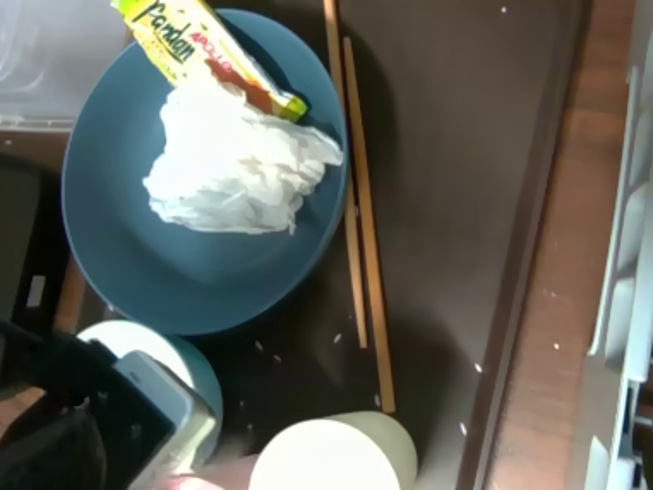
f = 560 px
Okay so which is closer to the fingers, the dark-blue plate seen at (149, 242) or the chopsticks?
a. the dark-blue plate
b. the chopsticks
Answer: b
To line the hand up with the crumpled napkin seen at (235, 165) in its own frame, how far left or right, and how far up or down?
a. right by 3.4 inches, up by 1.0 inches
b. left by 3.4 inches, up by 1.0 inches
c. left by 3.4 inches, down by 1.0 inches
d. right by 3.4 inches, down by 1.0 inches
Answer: c
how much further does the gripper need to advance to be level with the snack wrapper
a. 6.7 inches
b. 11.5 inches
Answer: b
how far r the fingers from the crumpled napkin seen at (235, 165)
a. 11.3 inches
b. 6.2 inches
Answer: a
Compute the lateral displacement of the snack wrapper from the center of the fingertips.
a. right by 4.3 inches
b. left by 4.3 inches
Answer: b
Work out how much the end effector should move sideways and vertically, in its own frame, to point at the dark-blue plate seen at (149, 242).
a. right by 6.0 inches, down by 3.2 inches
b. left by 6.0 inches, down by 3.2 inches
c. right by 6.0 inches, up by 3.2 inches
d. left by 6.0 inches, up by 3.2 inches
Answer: b
